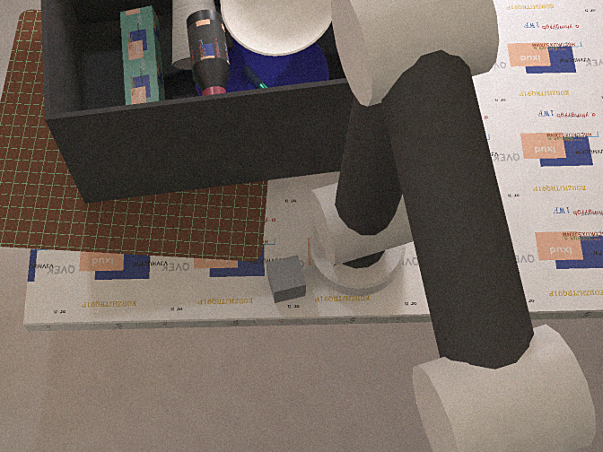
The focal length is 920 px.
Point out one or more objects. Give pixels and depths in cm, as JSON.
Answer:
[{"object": "bottle", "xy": [208, 51], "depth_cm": 113.7}, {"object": "cube", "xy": [286, 279], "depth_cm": 115.1}, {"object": "battery", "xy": [254, 78], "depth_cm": 129.5}]

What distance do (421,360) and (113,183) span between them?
0.820 m

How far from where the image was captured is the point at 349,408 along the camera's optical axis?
1744mm

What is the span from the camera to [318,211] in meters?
1.092

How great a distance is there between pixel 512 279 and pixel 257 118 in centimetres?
50.6

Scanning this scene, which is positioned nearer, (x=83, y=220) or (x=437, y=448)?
(x=437, y=448)

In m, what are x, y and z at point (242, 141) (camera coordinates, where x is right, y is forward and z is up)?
(-0.073, 1.146, 0.106)

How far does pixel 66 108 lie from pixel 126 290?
0.243m

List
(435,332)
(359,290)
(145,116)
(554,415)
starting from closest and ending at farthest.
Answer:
(554,415)
(435,332)
(145,116)
(359,290)

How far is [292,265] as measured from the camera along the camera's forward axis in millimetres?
1159

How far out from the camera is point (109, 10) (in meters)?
1.333

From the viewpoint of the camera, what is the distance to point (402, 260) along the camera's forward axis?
46.20 inches

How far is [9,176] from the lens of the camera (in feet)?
4.108

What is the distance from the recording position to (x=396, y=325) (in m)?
1.813

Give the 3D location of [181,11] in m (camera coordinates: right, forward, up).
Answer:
(-0.158, 1.211, 0.284)

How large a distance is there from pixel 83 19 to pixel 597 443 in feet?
3.876

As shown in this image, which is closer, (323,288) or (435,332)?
(435,332)

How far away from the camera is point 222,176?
48.14 inches
